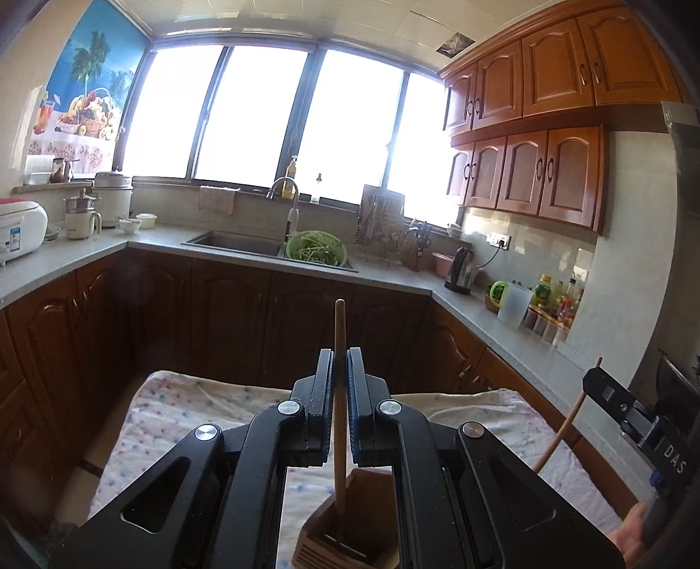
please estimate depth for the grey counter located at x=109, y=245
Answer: 0.80 metres
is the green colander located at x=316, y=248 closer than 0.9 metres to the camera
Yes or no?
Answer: No
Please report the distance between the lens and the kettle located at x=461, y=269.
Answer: 1.23 metres
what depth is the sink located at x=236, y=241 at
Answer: 1.38 metres
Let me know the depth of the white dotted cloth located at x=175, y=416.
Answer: 0.31 metres
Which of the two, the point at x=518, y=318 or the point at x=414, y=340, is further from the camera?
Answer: The point at x=414, y=340
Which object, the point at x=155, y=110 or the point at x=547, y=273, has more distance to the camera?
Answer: The point at x=155, y=110
